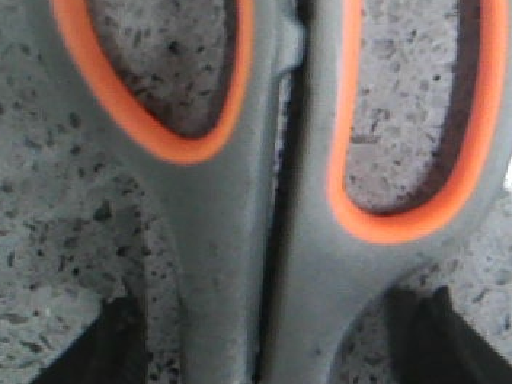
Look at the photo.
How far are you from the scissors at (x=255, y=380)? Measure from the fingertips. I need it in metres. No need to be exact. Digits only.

0.01

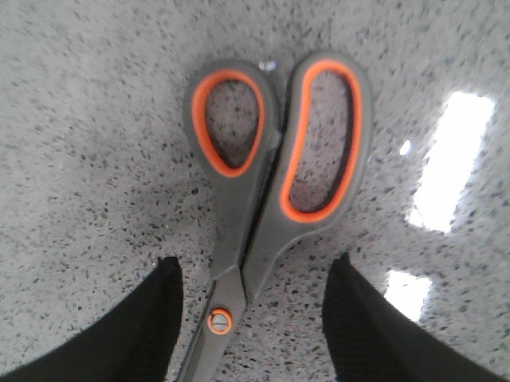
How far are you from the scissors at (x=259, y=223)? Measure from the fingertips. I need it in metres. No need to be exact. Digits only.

0.05

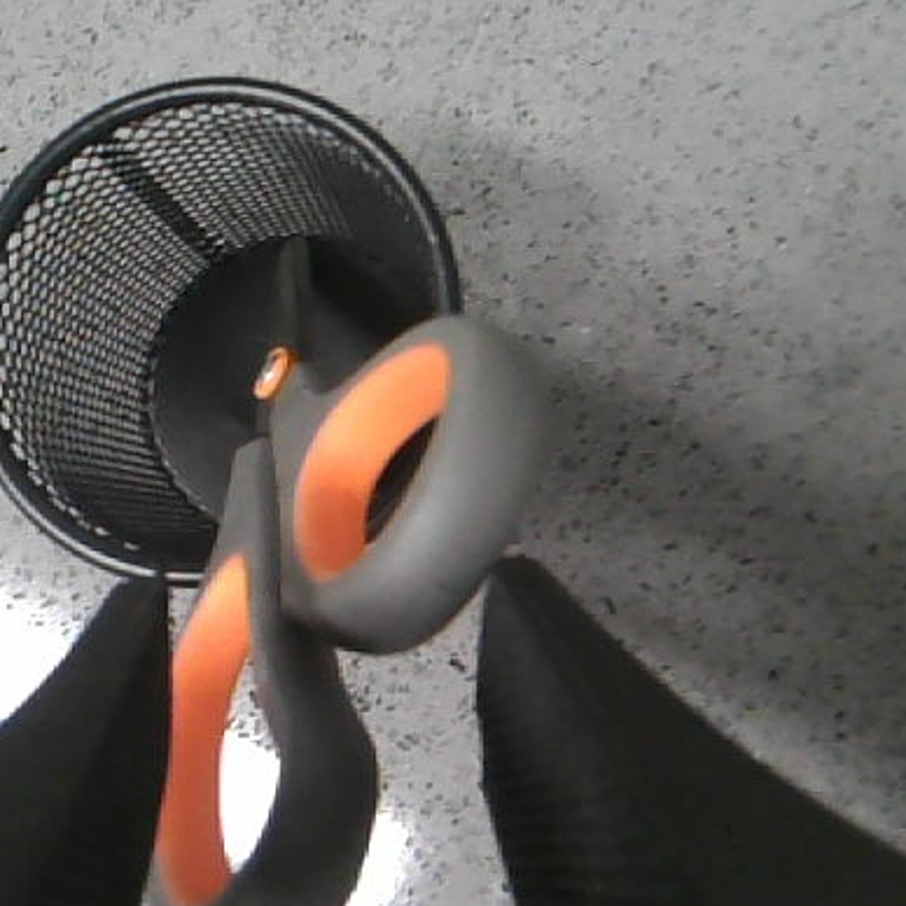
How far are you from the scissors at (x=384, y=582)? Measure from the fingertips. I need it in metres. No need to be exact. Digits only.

0.02

